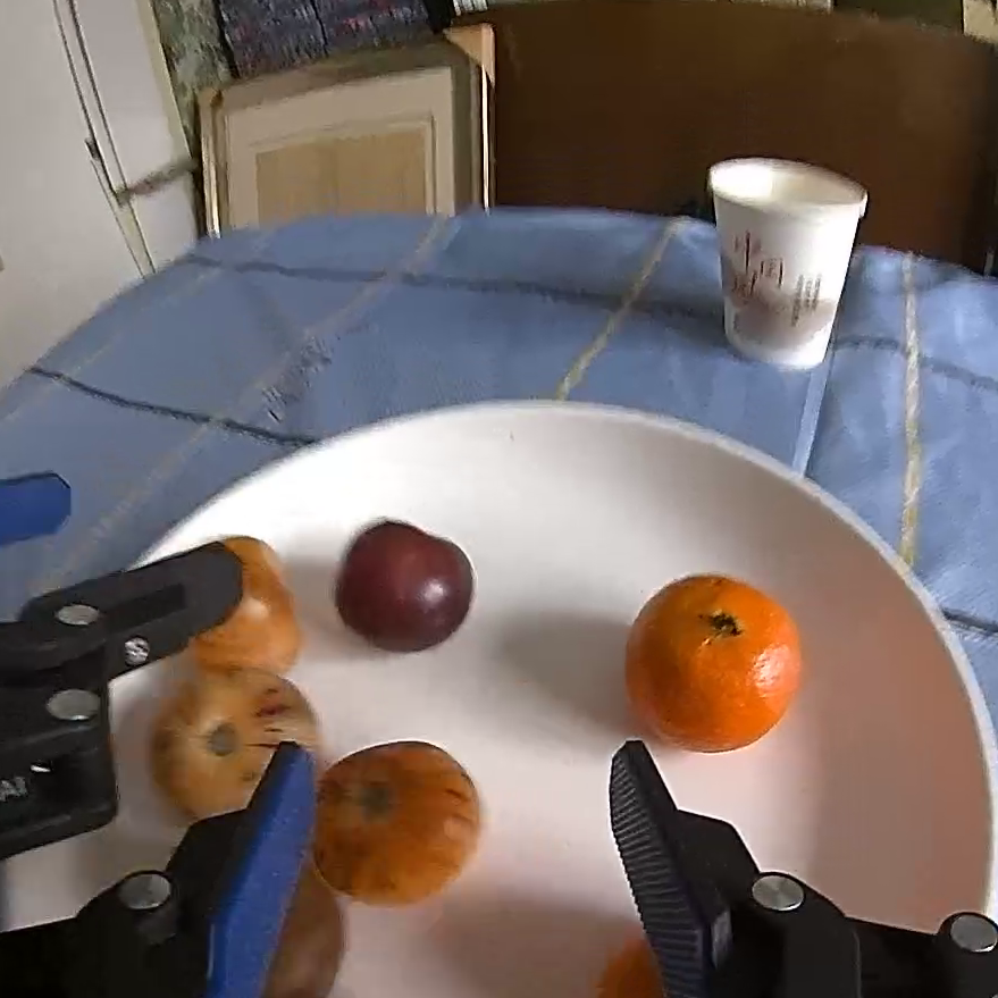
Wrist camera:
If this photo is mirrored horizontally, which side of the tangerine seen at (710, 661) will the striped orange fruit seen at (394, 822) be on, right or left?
right
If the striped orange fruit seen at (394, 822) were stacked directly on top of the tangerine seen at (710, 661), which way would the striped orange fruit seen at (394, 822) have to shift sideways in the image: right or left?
right
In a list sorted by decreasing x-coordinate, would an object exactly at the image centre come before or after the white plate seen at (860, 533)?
after
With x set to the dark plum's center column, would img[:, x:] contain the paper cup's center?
yes
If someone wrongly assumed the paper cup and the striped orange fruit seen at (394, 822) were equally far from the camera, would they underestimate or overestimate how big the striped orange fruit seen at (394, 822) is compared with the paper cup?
overestimate
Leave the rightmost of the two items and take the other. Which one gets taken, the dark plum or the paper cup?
the dark plum
